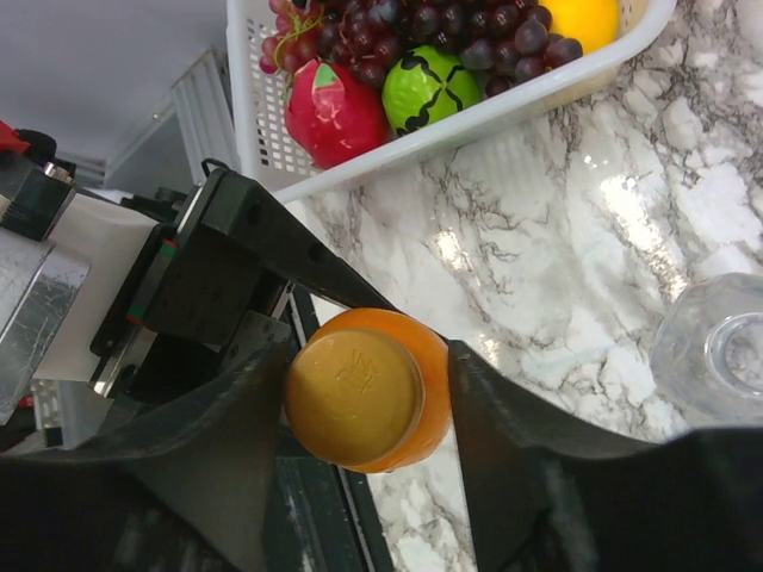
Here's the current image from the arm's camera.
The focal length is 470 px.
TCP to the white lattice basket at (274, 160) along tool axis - 30.3 centimeters
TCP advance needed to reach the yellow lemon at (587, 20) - 25.8 centimeters
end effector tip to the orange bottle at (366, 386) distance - 2.4 centimeters
